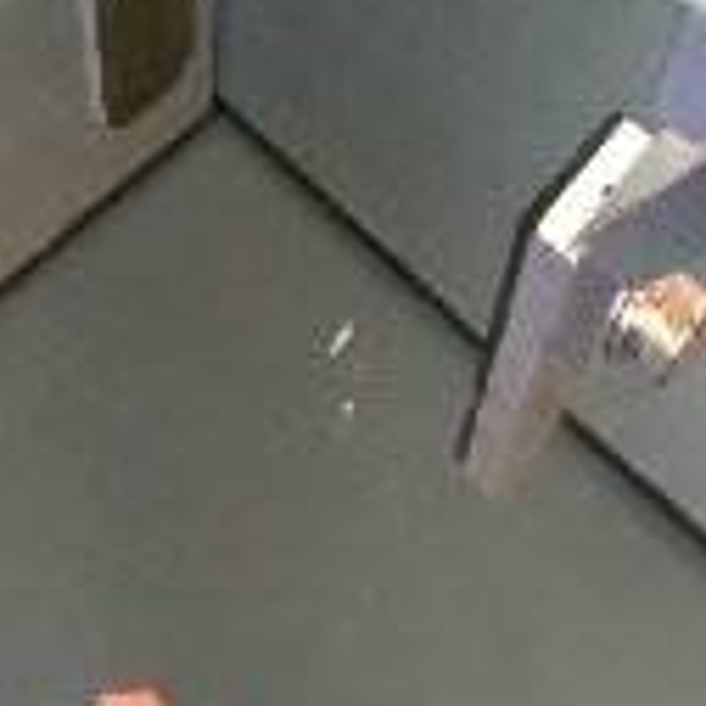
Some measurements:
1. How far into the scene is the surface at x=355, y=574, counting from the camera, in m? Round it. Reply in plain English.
From where the picture was taken, the surface at x=355, y=574 is about 0.32m away.
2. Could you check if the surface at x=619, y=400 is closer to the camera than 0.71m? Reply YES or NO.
YES.
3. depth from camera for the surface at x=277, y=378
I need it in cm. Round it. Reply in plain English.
Relative to the camera, the surface at x=277, y=378 sits at a depth of 37cm.
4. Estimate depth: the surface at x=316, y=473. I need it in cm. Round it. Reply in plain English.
The surface at x=316, y=473 is at a depth of 34cm.
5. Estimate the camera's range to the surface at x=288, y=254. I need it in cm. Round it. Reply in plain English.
The surface at x=288, y=254 sits 40cm from the camera.
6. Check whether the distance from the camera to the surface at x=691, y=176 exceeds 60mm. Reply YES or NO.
YES.
